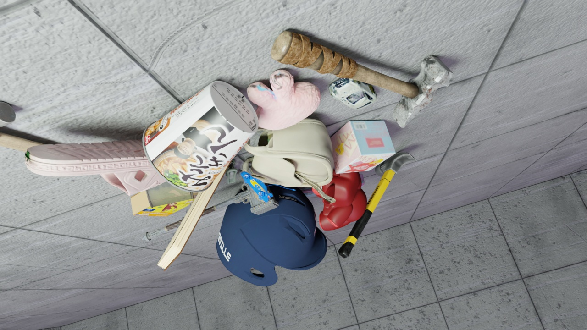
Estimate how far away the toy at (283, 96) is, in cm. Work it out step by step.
Edge pixels: (258, 123), (319, 90)
Actual span across the view ~ 10.2 cm
Apparent span = sqrt((319 - 258)**2 + (123 - 90)**2) = 69 px
Focal length ~ 420 px
Depth = focal length * actual span / apparent span = 420 * 10.2 / 69 = 62.1 cm
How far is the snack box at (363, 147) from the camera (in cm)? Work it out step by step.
Edge pixels: (332, 147), (394, 148)
Actual span across the view ~ 12.8 cm
Apparent span = sqrt((394 - 332)**2 + (148 - 147)**2) = 62 px
Depth = focal length * actual span / apparent span = 420 * 12.8 / 62 = 86.7 cm
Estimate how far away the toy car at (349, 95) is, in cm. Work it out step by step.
Edge pixels: (329, 85), (375, 100)
Actual span across the view ~ 7.9 cm
Apparent span = sqrt((375 - 329)**2 + (100 - 85)**2) = 48 px
Depth = focal length * actual span / apparent span = 420 * 7.9 / 48 = 69.1 cm
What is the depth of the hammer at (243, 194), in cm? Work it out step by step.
Edge pixels: (144, 236), (277, 205)
Actual span across the view ~ 30.5 cm
Apparent span = sqrt((277 - 144)**2 + (236 - 205)**2) = 137 px
Depth = focal length * actual span / apparent span = 420 * 30.5 / 137 = 93.5 cm
